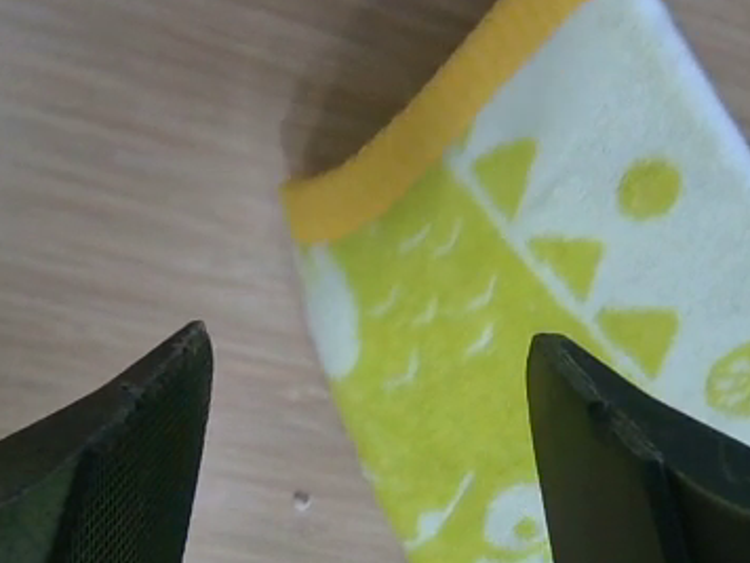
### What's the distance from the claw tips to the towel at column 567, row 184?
74 millimeters.

